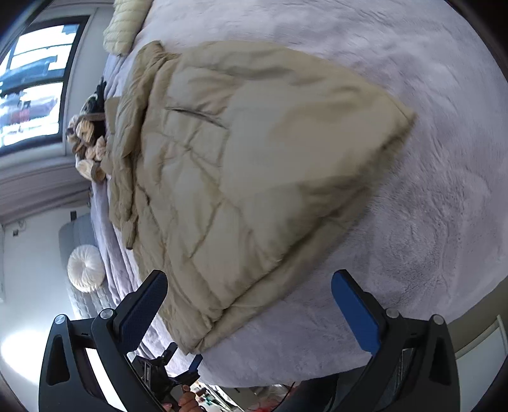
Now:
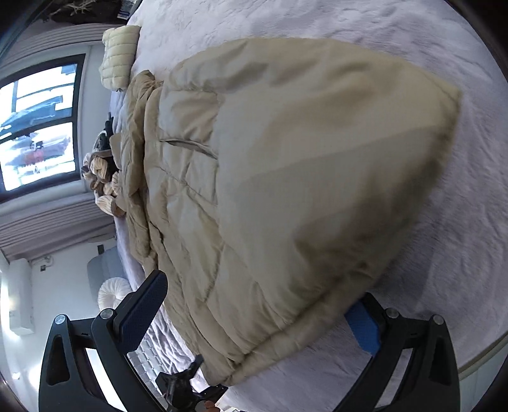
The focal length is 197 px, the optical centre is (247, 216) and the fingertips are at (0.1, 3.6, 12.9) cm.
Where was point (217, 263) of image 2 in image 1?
[211, 218]
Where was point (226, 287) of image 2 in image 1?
[219, 237]
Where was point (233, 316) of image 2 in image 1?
[223, 265]
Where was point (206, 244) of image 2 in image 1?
[203, 201]
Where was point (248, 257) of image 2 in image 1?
[247, 208]
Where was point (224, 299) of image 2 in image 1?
[215, 249]
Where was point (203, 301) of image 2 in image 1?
[189, 256]
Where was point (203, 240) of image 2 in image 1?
[201, 197]
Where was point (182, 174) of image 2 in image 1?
[187, 139]
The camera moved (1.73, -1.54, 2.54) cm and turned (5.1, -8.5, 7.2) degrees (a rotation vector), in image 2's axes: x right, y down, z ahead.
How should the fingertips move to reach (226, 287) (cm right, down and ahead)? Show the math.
Match in image 1: (219, 237)
Lens distortion: too large to triangulate
Depth ≈ 12.1 cm
Right of the camera ≈ -1.4 cm
Down from the camera ≈ 4.6 cm
Offset = (right, down, depth) − fingertips = (-1.4, 4.6, 12.1) − (0.1, 3.6, 12.9) = (-1.5, 1.0, -0.8) cm
Between the fingers? yes
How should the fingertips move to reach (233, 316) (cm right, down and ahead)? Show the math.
Match in image 1: (223, 265)
Lens distortion: too large to triangulate
Depth ≈ 11.8 cm
Right of the camera ≈ -0.9 cm
Down from the camera ≈ 6.6 cm
Offset = (right, down, depth) − fingertips = (-0.9, 6.6, 11.8) − (0.1, 3.6, 12.9) = (-1.0, 3.0, -1.1) cm
Between the fingers? no
